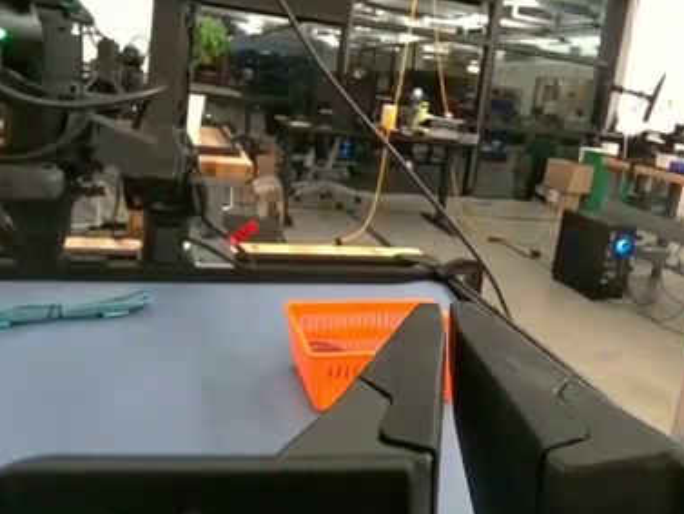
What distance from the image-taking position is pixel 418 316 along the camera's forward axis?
0.315 feet

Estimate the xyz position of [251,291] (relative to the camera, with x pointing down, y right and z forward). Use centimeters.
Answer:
(4.1, -10.6, 73.5)

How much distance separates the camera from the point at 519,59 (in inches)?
184.41

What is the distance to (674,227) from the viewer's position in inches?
120.09

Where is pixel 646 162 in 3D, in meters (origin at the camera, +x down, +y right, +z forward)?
(-0.543, 1.758, 3.281)

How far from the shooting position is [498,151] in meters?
5.029

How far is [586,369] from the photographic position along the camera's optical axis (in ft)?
7.881

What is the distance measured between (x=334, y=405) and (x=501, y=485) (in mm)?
23

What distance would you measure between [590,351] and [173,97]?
2396 millimetres

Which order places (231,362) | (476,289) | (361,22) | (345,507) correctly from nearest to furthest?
(345,507), (231,362), (476,289), (361,22)

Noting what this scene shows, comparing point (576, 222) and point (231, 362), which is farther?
point (576, 222)

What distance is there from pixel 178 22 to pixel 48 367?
0.370 m

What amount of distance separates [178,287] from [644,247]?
131.18 inches

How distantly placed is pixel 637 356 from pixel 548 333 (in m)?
0.399

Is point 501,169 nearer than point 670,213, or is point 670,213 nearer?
point 670,213

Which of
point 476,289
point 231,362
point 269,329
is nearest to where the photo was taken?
point 231,362

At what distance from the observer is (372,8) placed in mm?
4238

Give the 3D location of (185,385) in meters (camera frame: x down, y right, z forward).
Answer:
(0.105, -0.126, 0.508)

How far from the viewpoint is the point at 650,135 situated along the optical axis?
341.7 centimetres

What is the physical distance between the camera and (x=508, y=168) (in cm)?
508.7

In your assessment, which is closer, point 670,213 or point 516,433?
point 516,433

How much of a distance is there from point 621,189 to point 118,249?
11.850 feet

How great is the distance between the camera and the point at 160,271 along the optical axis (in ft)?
2.406
